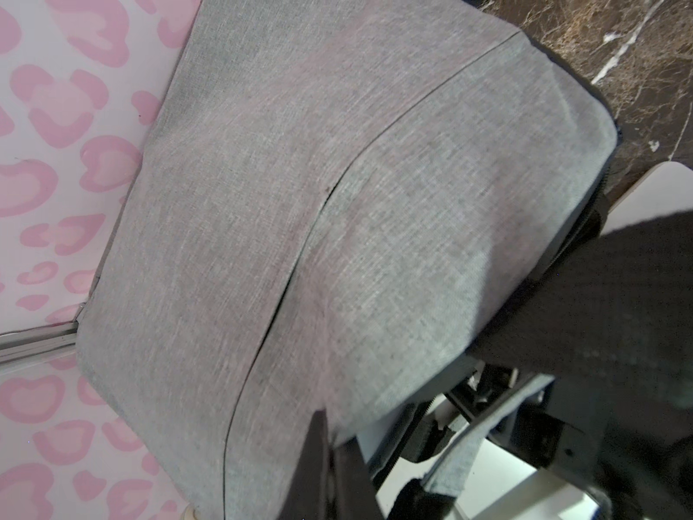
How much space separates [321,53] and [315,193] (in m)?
0.115

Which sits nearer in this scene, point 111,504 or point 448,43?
point 448,43

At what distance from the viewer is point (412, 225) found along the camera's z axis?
0.343 ft

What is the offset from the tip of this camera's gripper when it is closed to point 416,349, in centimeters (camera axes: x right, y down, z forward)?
(2.9, -2.1, 0.6)

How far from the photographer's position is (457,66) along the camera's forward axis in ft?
0.433

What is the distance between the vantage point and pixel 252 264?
0.142 m

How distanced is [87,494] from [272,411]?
430 mm

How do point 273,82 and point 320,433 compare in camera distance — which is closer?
point 320,433

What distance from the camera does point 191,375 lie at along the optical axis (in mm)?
155

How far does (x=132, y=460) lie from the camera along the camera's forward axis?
40.6 centimetres

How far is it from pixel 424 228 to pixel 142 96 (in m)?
0.368

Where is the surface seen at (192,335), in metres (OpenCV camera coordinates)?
(-0.086, 0.040, 0.158)

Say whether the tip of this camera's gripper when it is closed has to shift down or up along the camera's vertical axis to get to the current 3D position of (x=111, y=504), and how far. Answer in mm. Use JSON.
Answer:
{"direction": "down", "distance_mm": 248}

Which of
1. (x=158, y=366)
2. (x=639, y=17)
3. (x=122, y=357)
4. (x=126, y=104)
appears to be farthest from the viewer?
(x=126, y=104)

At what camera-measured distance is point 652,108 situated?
0.244 meters

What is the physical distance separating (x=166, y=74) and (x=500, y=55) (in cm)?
34.4

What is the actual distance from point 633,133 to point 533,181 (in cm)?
22.5

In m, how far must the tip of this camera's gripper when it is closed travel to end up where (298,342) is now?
0.035

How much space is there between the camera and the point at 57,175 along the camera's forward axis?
0.301 meters

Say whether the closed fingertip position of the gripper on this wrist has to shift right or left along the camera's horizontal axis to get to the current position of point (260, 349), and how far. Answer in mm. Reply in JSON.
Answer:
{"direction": "left", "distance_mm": 36}

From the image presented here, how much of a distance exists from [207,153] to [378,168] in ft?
0.410

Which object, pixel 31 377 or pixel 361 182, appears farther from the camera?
pixel 31 377

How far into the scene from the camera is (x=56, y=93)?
25.4cm

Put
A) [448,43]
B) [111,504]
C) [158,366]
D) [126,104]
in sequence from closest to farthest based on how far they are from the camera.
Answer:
[448,43], [158,366], [126,104], [111,504]

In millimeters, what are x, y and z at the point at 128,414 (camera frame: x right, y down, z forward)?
(-156, 104, 199)

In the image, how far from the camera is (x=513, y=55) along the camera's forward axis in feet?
0.432

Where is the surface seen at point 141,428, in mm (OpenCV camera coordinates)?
(-140, 108, 191)
